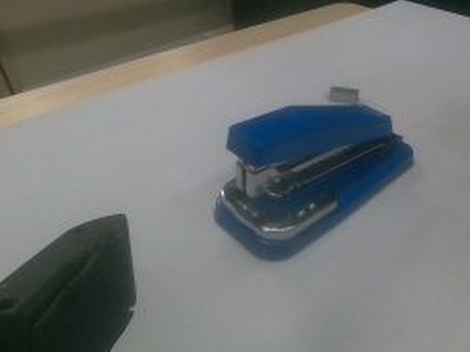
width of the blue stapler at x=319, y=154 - 7.3 centimeters
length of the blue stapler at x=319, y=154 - 11.5 centimeters
